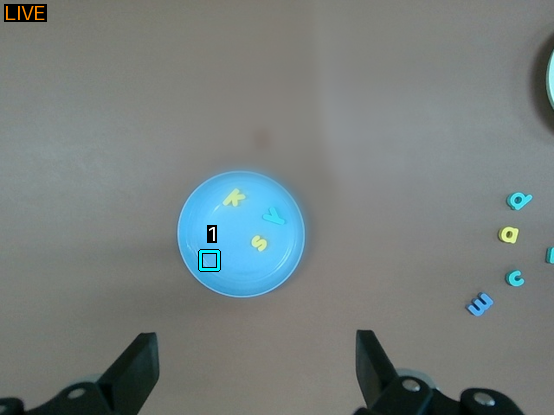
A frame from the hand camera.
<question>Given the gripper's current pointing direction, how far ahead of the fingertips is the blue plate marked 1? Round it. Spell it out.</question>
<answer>Thirty-seven centimetres</answer>
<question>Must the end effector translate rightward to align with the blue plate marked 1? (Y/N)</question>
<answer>N</answer>
